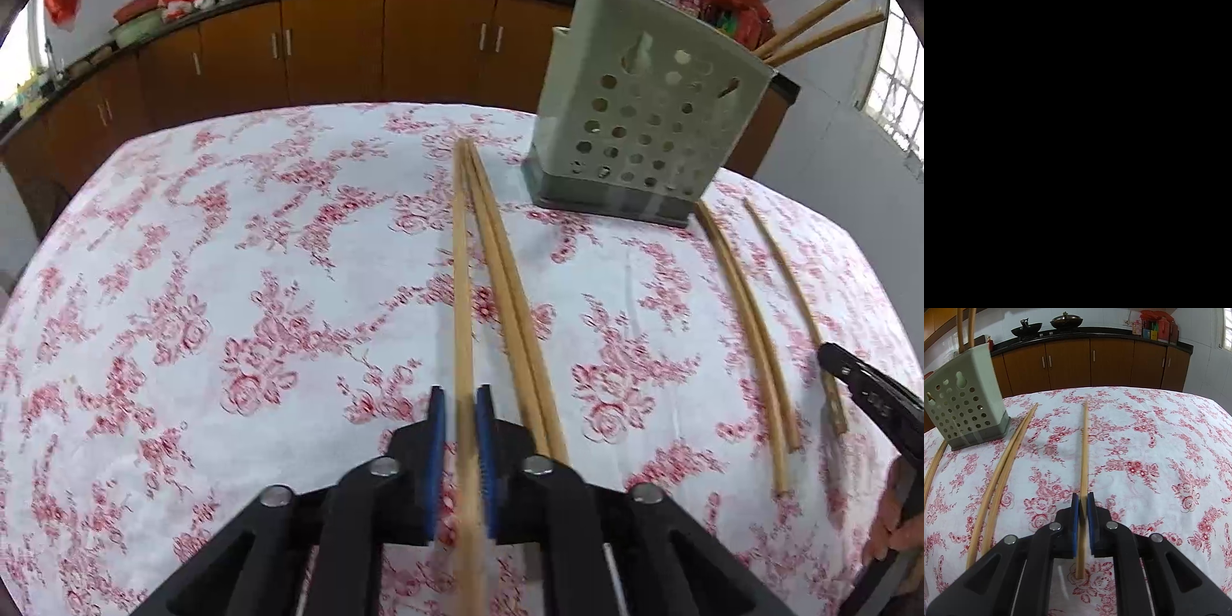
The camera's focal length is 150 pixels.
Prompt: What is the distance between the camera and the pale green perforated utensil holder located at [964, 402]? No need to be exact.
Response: 14 cm

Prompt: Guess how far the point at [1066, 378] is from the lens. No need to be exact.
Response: 116 cm

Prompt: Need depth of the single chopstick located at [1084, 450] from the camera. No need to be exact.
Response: 17 cm

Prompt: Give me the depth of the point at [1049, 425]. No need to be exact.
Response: 21 cm

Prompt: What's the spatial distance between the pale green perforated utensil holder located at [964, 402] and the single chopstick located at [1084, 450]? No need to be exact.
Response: 18 cm

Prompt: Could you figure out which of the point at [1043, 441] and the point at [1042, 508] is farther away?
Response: the point at [1043, 441]

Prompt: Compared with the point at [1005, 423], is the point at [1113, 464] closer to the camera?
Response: yes

